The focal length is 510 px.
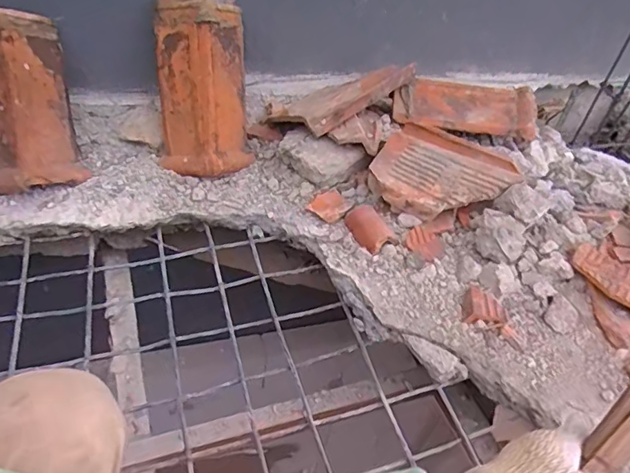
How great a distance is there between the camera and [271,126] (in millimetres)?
1136

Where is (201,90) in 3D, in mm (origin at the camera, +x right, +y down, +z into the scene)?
(-213, -274, 962)

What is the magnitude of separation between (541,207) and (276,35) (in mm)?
661

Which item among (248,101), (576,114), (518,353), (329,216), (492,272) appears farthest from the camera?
(576,114)

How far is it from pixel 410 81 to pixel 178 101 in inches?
19.55

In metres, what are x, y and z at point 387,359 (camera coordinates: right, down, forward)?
(0.146, 0.248, 1.030)

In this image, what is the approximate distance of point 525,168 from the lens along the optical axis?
1011 millimetres

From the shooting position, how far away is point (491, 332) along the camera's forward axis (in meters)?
0.810

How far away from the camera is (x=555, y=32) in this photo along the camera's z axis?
1.309 metres

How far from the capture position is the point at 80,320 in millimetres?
841

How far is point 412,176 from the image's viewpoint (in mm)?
967

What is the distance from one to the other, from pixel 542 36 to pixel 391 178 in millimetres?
686

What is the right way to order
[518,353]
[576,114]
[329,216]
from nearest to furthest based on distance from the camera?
1. [518,353]
2. [329,216]
3. [576,114]

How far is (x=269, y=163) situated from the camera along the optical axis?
1.077 metres

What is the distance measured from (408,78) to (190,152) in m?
0.491

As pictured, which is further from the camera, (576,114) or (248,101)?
(576,114)

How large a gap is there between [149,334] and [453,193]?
58.5 cm

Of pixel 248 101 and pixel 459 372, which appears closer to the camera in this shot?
pixel 459 372

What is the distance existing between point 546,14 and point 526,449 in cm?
122.4

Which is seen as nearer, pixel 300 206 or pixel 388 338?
pixel 388 338

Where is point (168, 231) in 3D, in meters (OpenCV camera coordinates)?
(-0.310, -0.011, 1.084)

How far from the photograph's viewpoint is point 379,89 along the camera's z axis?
1053 millimetres

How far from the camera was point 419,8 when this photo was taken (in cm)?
114.2
